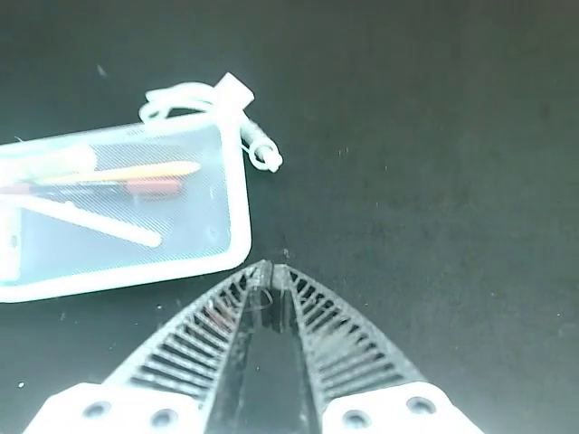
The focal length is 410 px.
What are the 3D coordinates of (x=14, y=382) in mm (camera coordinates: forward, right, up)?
(307, -216, -126)

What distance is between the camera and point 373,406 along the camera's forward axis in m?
0.08

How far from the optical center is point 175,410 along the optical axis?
75 millimetres

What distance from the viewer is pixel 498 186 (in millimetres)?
329

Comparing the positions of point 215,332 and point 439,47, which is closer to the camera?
point 215,332

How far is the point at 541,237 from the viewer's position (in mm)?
319

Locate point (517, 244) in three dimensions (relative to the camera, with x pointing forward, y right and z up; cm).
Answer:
(31.8, 17.0, -2.1)

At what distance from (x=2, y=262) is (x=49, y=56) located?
186 mm

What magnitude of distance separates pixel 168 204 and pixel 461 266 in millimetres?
236

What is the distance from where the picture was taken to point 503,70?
1.157 ft

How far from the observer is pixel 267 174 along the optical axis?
13.23 inches

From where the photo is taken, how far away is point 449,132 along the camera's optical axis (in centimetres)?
34.0

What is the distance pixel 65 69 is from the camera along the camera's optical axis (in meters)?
0.36

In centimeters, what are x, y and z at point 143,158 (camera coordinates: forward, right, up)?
(33.6, -12.8, 4.8)

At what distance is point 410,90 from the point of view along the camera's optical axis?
349 millimetres

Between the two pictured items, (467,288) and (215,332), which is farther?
(467,288)

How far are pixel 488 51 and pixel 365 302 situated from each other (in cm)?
24.4

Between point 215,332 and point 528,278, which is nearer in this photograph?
point 215,332

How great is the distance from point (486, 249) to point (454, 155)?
80mm

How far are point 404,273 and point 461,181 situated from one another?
89mm

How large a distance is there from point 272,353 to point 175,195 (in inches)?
5.75
